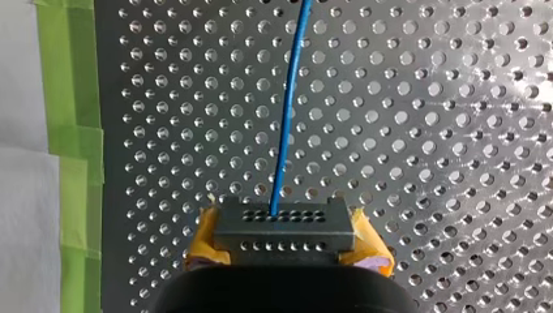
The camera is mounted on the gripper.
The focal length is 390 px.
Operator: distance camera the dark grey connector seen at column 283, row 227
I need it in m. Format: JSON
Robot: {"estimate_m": 0.116}
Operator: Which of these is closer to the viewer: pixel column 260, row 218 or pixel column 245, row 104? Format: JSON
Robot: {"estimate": "pixel column 260, row 218"}
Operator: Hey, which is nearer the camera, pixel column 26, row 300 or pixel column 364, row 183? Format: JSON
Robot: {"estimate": "pixel column 364, row 183"}
